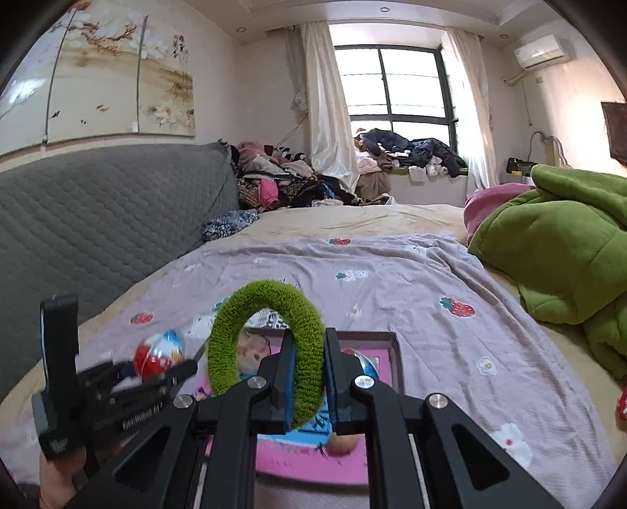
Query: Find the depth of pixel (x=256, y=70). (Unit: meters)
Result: 2.01
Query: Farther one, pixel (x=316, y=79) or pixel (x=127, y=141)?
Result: pixel (x=316, y=79)
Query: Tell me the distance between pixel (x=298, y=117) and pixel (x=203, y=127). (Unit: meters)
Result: 1.12
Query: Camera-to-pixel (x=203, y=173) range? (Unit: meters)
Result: 1.25
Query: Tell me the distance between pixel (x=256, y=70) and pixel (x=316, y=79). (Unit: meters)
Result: 0.83
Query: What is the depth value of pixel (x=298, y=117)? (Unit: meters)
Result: 2.19
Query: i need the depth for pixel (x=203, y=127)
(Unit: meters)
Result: 1.51
